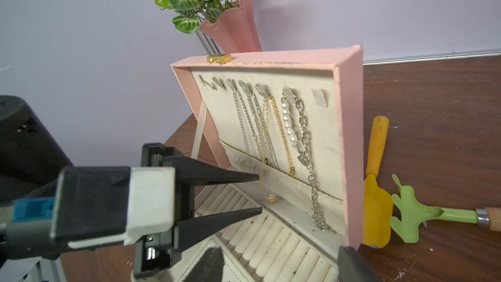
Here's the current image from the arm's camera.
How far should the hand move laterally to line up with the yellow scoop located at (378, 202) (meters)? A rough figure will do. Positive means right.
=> 0.14
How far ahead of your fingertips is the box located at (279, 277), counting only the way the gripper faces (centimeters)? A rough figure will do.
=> 6
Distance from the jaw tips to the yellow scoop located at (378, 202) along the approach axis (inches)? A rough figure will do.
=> 6
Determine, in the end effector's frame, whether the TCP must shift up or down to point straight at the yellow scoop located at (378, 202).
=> down
